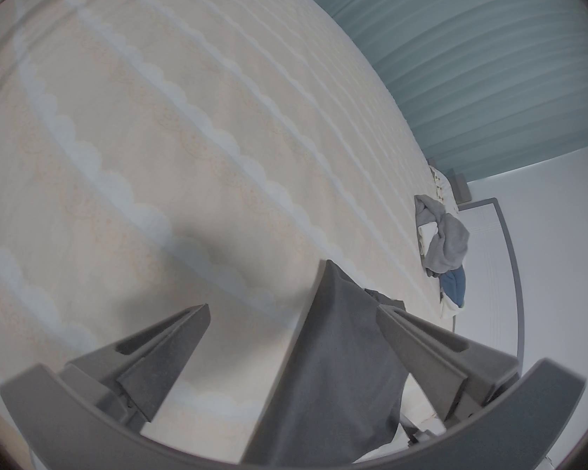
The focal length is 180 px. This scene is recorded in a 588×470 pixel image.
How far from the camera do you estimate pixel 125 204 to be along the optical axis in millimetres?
75

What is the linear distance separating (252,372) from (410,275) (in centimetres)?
35.8

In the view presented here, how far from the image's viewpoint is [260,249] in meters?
0.129

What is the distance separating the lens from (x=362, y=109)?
0.330 meters

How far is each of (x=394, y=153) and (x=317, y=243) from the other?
0.423 meters

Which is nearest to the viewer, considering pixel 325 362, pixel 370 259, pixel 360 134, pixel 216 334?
pixel 216 334

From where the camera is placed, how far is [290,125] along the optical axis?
168 millimetres

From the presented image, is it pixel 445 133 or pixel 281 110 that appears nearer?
pixel 281 110

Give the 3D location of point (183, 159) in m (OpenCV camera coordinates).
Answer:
(-0.071, -0.048, 0.099)

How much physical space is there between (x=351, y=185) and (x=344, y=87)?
9.78 inches

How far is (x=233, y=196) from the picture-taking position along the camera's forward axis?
12.0cm

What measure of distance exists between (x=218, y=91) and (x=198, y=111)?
0.109ft

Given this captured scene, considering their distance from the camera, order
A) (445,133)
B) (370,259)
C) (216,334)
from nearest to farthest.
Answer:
1. (216,334)
2. (370,259)
3. (445,133)

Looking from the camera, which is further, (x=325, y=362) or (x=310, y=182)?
(x=310, y=182)

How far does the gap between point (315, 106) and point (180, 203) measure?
8.32 inches

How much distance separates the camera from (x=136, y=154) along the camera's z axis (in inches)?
3.14

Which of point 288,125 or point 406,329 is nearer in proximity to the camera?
point 406,329

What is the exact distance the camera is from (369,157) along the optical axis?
0.288m

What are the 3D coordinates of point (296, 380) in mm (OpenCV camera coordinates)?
(2, 106, 114)

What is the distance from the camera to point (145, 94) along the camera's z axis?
3.17 inches

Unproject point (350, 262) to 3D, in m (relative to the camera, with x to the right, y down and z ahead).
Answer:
(0.062, 0.031, 0.198)

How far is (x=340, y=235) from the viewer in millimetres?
193

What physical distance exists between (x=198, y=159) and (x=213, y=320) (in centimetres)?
10.4
